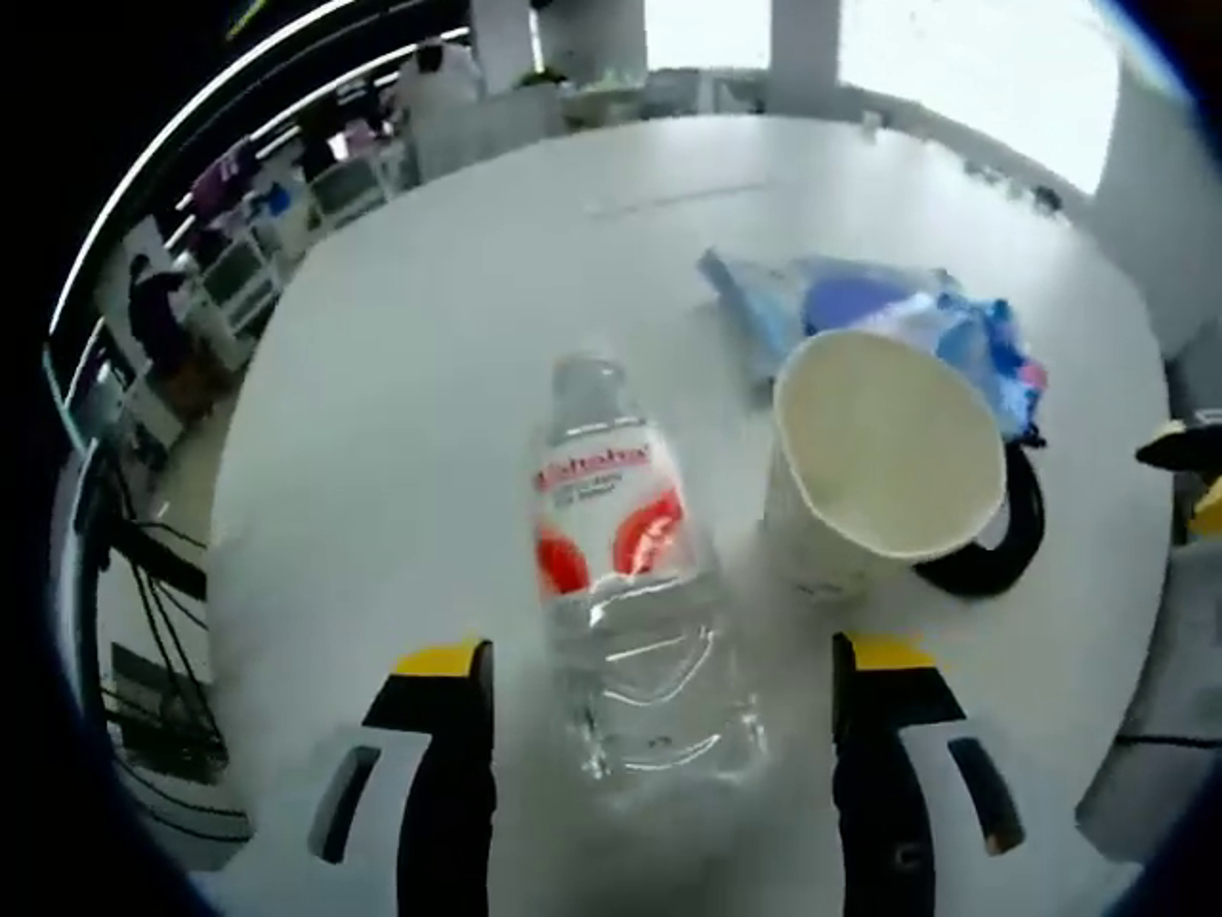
Q1. Compared with the red-and-white label, is the white paper cup further right or left in the photo?
A1. Right.

Q2. Is the red-and-white label narrow enough for the jaws at an opening of 0.9 inches? Reply YES or NO.
A2. NO.

